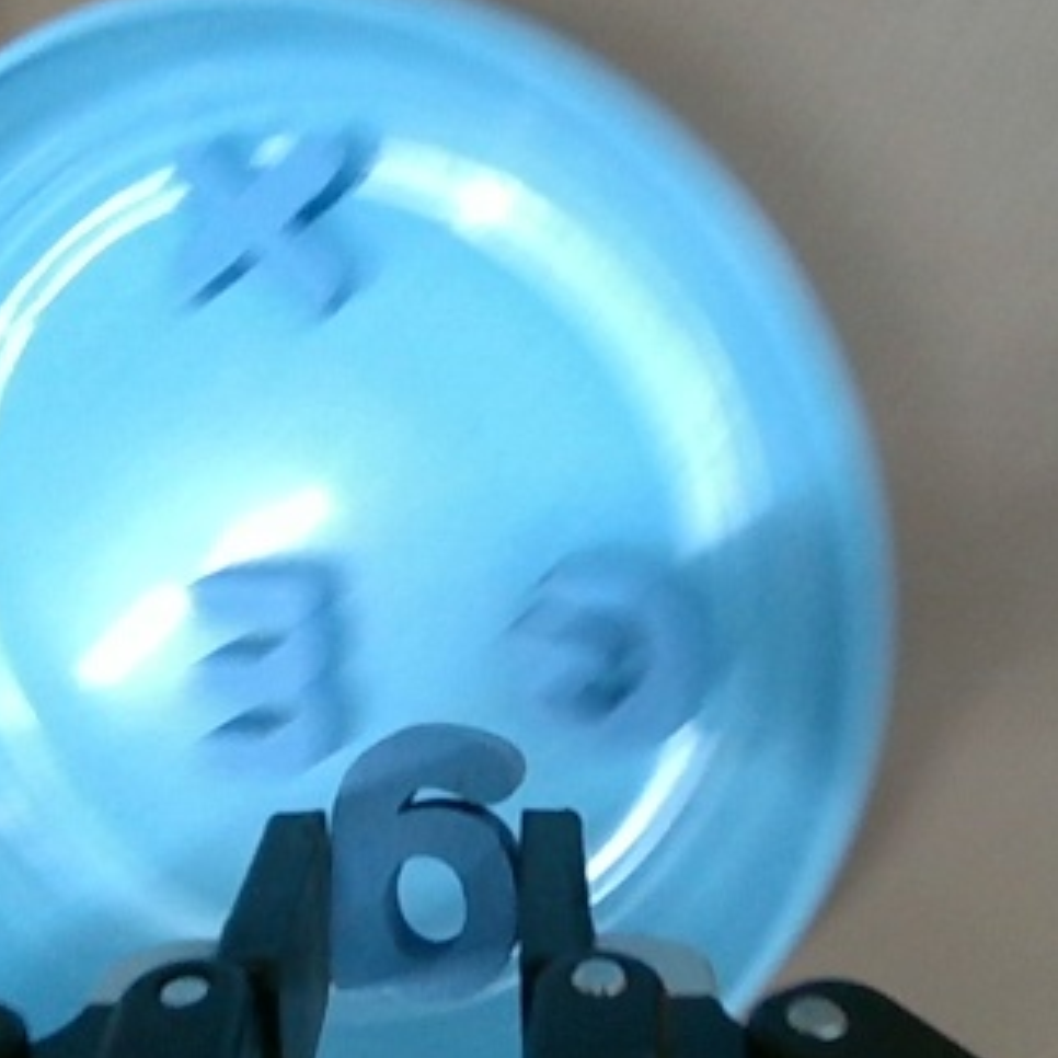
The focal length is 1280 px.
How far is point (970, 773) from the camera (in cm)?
21.0
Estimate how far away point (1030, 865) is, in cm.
20.9
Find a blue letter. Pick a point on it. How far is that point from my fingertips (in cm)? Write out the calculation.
Where the fingertips would meet: pixel (422, 875), depth: about 16.4 cm
Blue letter: pixel (428, 852), depth: about 13.8 cm
Forward = object depth - fingertip depth = 13.8 - 16.4 = -2.6 cm
Right of the fingertips: about 0.2 cm
Down from the fingertips: about -1.2 cm
Distance = sqrt(forward^2 + right^2 + down^2) = sqrt((-2.6)^2 + 0.2^2 + (-1.2)^2) = 2.9 cm
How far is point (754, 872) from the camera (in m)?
0.20
